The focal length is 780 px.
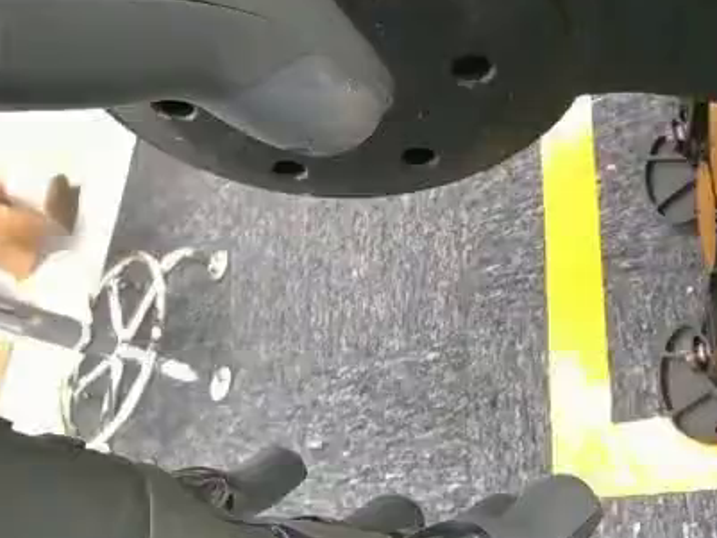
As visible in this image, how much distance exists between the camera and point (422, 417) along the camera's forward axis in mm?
834

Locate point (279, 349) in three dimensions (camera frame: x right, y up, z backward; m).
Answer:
(-0.104, -0.109, -1.039)

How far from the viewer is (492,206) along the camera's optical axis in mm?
865

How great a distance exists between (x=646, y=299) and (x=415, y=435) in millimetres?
286

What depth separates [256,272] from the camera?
3.710 feet

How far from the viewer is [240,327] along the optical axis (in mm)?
1114

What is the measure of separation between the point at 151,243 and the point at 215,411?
1.355 feet

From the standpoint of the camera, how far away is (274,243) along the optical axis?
1.127m

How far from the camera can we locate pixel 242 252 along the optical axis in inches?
46.29

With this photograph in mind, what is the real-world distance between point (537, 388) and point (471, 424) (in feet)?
0.272

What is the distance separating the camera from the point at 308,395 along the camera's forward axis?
968 millimetres

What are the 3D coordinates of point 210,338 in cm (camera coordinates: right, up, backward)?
(-22.0, -10.5, -115.7)

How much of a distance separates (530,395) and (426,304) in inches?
7.16

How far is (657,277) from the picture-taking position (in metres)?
0.699

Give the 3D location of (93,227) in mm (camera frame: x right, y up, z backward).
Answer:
(-517, 79, -1537)

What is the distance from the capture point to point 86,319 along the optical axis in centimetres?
141.9

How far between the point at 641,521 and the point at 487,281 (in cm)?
29.9

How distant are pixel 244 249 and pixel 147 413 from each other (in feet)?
0.984
